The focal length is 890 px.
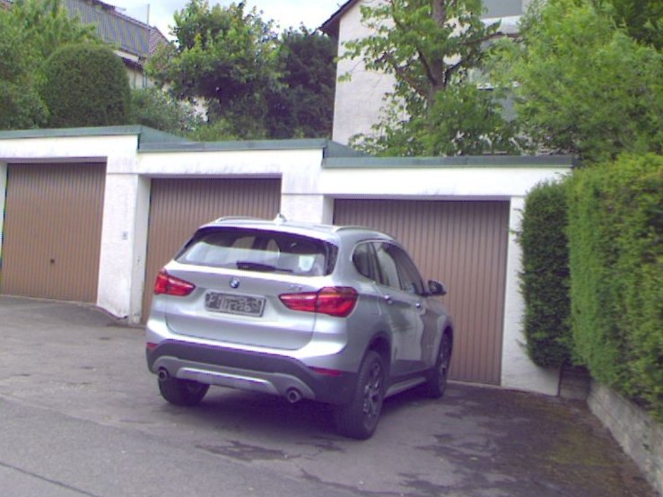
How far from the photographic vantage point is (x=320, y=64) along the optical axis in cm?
3087

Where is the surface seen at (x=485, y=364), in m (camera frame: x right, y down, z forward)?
(1.82, 1.33, 10.62)

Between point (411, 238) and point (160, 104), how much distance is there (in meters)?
14.9

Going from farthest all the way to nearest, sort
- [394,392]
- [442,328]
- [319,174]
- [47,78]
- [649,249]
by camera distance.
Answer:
[47,78] > [319,174] > [442,328] > [394,392] > [649,249]

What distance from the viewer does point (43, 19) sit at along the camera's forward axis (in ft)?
83.5

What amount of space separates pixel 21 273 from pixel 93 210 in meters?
1.79

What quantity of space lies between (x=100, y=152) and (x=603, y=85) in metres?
7.26

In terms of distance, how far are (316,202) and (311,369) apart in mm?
5402

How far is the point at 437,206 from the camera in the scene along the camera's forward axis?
36.2 ft

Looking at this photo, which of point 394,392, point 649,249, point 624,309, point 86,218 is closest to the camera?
point 649,249

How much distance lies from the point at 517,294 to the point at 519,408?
5.15 ft

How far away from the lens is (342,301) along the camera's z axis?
21.1ft

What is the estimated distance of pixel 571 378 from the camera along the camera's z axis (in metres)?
9.92

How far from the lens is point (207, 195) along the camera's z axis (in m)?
12.7

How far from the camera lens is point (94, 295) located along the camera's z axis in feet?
44.6

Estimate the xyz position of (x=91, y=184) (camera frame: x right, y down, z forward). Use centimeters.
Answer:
(-380, -98, 1377)

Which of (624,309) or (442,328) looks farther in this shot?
(442,328)

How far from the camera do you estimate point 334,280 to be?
21.2 ft

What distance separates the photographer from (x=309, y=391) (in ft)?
20.7

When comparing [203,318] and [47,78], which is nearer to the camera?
[203,318]

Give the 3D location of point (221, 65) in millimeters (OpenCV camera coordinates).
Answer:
(-3206, -5095, 25499)

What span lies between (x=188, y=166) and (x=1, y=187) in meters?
4.01

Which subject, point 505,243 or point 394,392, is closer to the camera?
point 394,392
